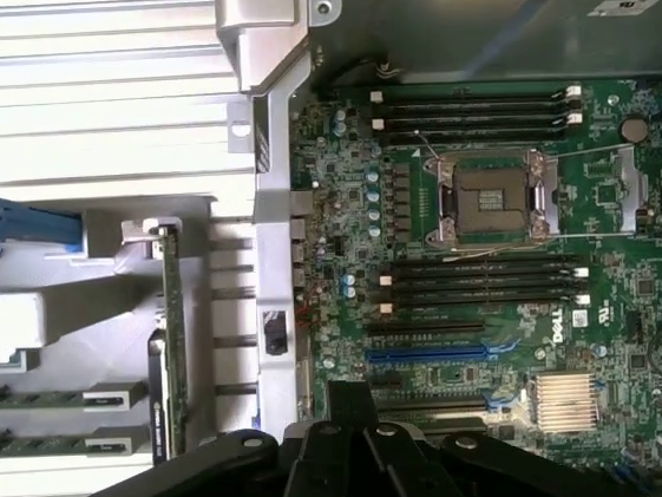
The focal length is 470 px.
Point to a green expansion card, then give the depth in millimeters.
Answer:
[174, 320], 313 millimeters

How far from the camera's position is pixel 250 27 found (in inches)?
8.25

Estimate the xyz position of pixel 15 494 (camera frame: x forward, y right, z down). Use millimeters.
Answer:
(368, -261, 204)

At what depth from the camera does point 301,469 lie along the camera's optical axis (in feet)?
0.287

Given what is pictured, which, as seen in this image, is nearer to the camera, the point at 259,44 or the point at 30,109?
the point at 259,44

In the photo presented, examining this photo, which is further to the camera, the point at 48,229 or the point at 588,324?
the point at 588,324

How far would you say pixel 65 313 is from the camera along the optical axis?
0.829ft

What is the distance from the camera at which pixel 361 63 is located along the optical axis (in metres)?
0.313

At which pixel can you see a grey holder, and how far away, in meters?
(113,259), 0.366 meters

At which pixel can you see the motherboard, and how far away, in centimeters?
[502, 201], 36.1 centimeters

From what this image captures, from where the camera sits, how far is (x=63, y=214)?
0.313 metres

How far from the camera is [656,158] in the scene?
0.365 meters

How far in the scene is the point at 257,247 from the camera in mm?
206

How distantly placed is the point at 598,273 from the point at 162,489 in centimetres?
37.1

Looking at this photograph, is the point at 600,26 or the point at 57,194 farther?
the point at 57,194

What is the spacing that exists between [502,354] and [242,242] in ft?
0.731

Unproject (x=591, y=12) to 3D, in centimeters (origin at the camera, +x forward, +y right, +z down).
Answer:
(25.7, 14.1, -12.8)

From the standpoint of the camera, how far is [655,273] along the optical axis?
14.41 inches

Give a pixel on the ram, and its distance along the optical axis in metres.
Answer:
(30, 399), 0.351 metres

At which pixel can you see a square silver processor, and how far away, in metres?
(1, 324), 0.228 metres

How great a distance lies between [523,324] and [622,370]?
8.6cm

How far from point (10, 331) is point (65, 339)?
148 millimetres
